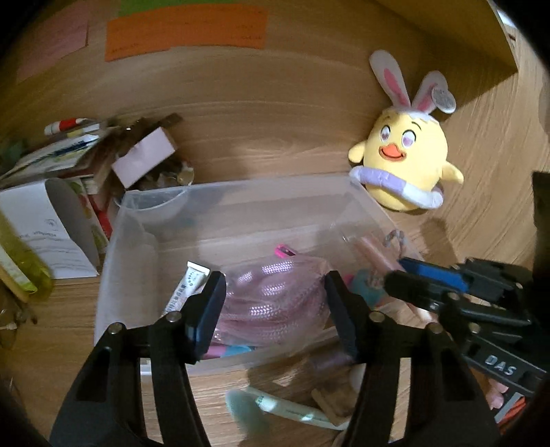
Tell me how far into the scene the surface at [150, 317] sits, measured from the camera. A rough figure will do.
6 in
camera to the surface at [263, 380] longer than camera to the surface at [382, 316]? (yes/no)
yes
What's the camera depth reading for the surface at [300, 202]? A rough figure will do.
10 in
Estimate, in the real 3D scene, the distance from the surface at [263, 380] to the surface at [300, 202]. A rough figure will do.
8 in
